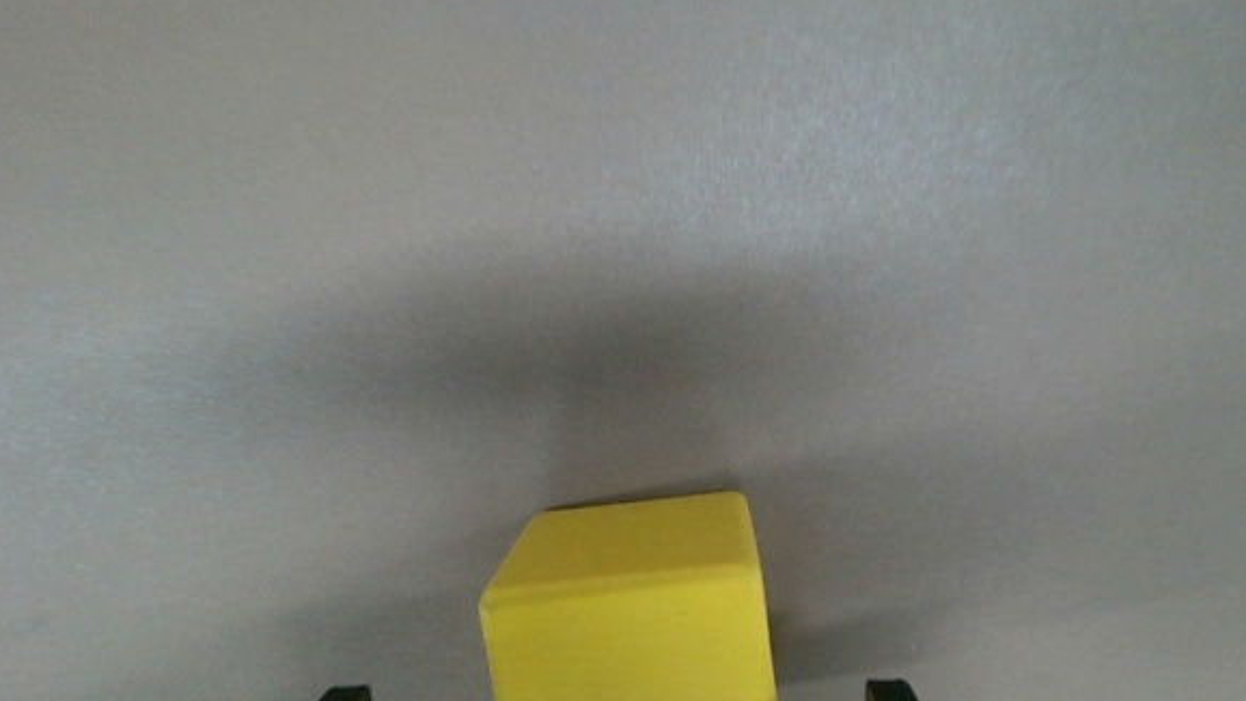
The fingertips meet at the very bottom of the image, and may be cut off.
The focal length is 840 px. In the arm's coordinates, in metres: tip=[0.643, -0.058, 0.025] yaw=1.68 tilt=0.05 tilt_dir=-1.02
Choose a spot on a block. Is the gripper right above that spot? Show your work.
Block: at (619, 611)
Where the gripper would land: (620, 697)
Gap right in the image ≈ 0.002 m
Gap up in the image ≈ 0.023 m
Image right, in the arm's axes = (cos(yaw), sin(yaw)) = (cos(1.68), sin(1.68)) = (-0.109, 0.994)
Image up, in the arm's axes = (-sin(yaw), cos(yaw)) = (-0.994, -0.109)
Move = gap right × image right + gap up × image up = 0.002 × (-0.109, 0.994) + 0.023 × (-0.994, -0.109) = (-0.023, -0.001) m
Target = tip + move = (0.643, -0.058) + (-0.023, -0.001) = (0.620, -0.059) m
Distance to move = √((-0.023)² + (-0.001)²) = 0.023 m
Lined up (within 0.02 m)? 0.023 ≥ 0.02, so no
